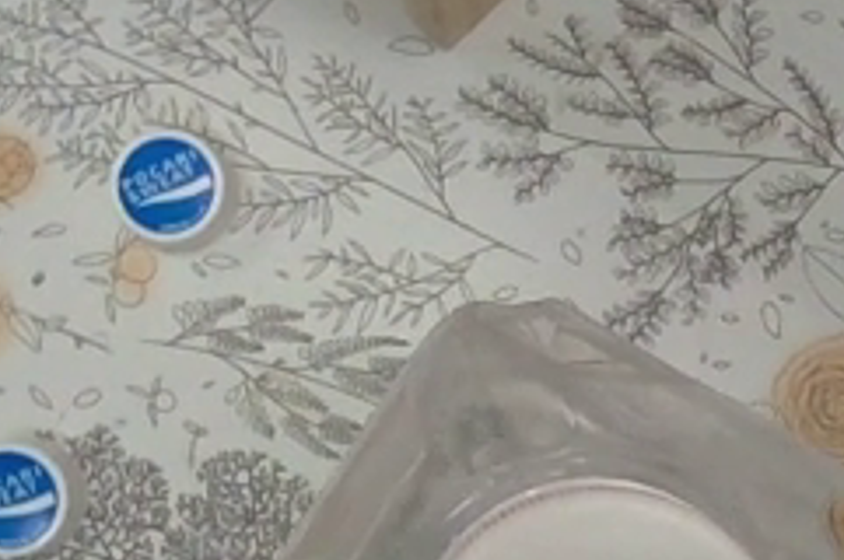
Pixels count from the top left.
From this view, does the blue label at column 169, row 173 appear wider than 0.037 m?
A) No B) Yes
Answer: A)
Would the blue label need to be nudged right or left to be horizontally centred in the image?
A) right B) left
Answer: A)
